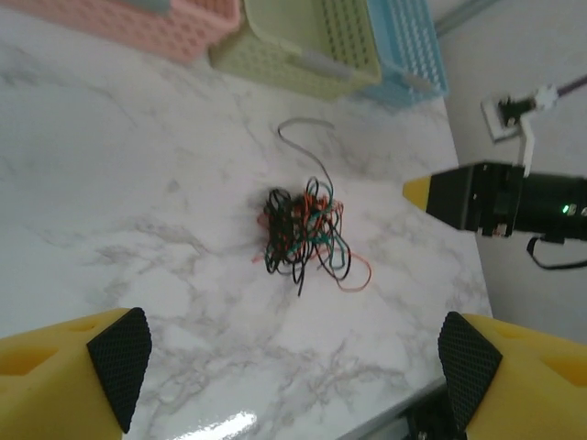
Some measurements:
the green basket at (290, 54) side-to-side offset relative to the gripper = 0.9 centimeters left.
the pink basket at (194, 25) side-to-side offset relative to the gripper = 8.9 centimeters left.
vertical aim offset for the pink basket at (194, 25), gripper frame = 6.9 centimeters up.
lens-to-green basket at (290, 54) distance = 35.6 centimeters.
estimated depth of the pink basket at (194, 25) = 30.2 centimeters.
